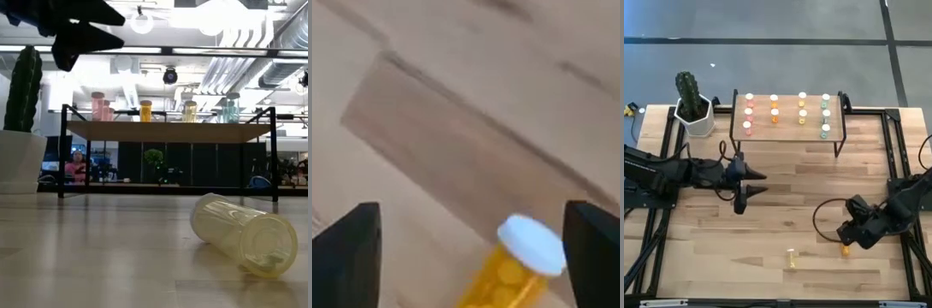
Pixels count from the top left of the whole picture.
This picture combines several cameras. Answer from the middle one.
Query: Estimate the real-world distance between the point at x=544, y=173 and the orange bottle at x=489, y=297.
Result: They're about 5.2 cm apart.
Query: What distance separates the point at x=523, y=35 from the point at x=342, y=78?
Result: 8.0 cm
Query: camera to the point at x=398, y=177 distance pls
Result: About 21.8 cm.
